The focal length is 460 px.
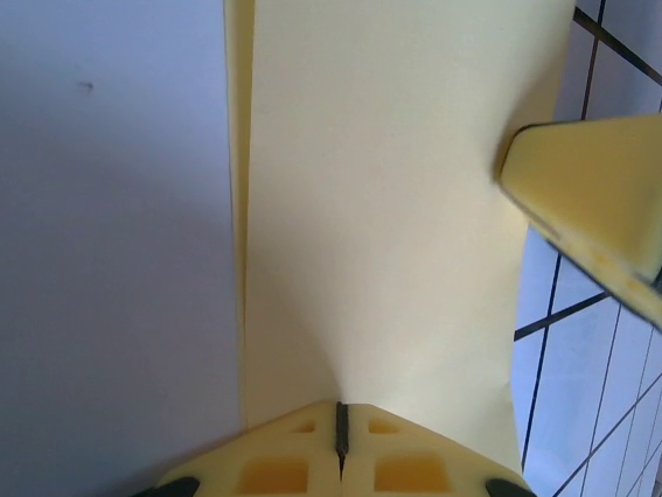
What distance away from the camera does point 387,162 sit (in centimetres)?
8.6

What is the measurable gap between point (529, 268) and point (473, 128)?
0.057 m

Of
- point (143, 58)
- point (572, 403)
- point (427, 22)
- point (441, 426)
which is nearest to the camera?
point (143, 58)

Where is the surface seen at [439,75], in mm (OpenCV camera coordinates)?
(21, -34, 91)

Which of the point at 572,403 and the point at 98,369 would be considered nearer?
the point at 98,369

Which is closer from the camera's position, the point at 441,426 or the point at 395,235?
the point at 395,235

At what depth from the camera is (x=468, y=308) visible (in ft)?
0.387

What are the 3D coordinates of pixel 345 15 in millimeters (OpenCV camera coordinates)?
(2, -36, 72)

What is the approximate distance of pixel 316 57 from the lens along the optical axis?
0.070 metres

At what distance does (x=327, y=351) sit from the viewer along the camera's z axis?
0.084 m

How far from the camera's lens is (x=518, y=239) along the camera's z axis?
130 millimetres

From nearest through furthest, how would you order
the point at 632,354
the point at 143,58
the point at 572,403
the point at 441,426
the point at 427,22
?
the point at 143,58 < the point at 427,22 < the point at 441,426 < the point at 572,403 < the point at 632,354

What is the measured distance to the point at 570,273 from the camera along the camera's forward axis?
0.167 m

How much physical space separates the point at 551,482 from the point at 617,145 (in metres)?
0.178

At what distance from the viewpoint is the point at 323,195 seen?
0.076 metres

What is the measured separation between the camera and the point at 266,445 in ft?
0.240

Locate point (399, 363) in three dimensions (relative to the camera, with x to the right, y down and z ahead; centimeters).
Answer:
(1.5, 2.5, 10.1)

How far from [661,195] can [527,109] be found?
4.3cm

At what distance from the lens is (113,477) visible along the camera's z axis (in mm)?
61

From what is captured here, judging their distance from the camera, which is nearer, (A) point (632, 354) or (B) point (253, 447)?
(B) point (253, 447)

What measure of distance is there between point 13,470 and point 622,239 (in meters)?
0.106

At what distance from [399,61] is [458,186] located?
3.3cm

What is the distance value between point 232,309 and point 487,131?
0.074 m
